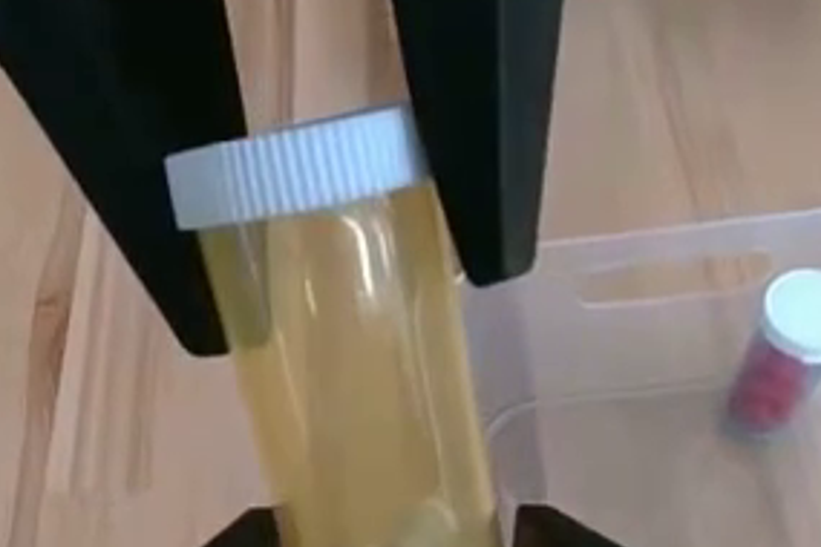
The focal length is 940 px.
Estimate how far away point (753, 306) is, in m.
0.326
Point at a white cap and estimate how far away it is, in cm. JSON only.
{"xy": [292, 168], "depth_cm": 8.5}
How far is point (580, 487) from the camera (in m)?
0.305
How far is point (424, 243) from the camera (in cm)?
9.1
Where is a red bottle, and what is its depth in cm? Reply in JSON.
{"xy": [779, 358], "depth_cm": 26.5}
